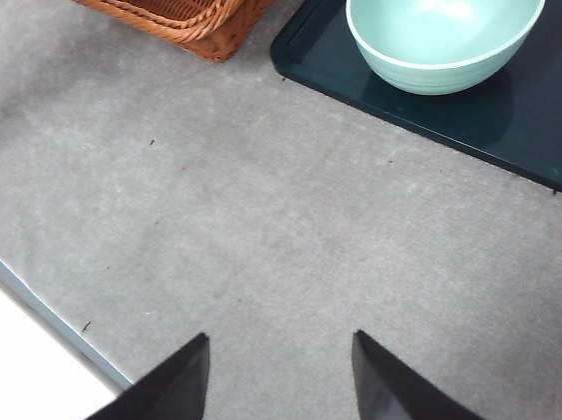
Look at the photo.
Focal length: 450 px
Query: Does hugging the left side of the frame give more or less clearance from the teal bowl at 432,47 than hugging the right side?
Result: More
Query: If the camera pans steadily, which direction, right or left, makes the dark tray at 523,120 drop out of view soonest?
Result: Left
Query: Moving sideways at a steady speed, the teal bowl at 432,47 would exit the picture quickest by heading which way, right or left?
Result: Right
